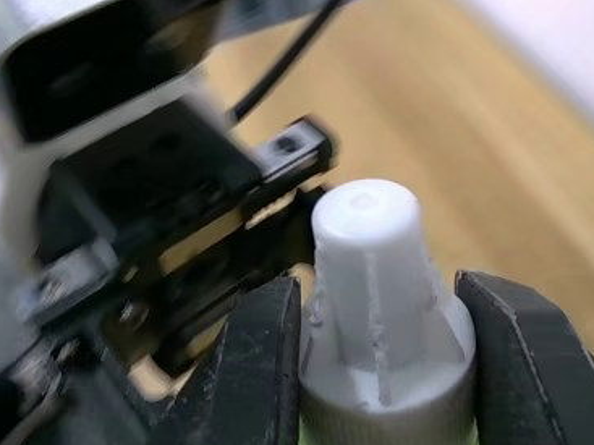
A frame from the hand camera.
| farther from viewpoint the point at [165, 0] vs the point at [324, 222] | the point at [165, 0] |
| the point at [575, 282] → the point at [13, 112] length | 10.5 inches |
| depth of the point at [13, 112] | 4.3 inches |
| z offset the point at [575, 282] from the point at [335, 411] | 8.5 inches |
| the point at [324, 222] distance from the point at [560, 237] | 10.6 inches |
